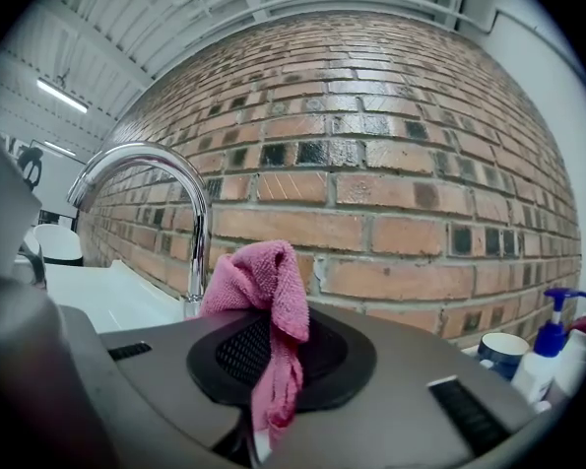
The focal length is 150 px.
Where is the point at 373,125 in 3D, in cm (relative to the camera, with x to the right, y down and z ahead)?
(13.9, -18.2, 19.9)

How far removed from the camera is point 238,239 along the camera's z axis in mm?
229

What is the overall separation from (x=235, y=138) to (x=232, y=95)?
0.187 metres

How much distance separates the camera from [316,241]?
202 mm

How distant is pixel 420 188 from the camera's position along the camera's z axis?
0.573 ft

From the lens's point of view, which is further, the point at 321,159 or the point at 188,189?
the point at 321,159

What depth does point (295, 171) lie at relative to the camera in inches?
8.67

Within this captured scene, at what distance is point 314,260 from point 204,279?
143 millimetres

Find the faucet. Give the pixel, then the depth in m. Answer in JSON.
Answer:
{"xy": [197, 222], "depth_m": 0.152}

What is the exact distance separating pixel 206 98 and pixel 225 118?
200mm

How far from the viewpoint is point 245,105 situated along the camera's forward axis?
0.881 ft

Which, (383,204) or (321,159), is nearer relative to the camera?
(383,204)

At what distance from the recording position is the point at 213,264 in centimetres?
23.5

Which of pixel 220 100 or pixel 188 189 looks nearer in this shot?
pixel 188 189

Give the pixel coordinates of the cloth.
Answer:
(261, 282)

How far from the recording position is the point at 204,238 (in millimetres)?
156

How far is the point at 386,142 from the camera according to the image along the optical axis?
192 millimetres

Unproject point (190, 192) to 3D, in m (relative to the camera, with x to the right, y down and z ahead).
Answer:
(-0.111, -0.045, 0.137)

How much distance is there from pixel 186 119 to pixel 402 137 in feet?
1.875
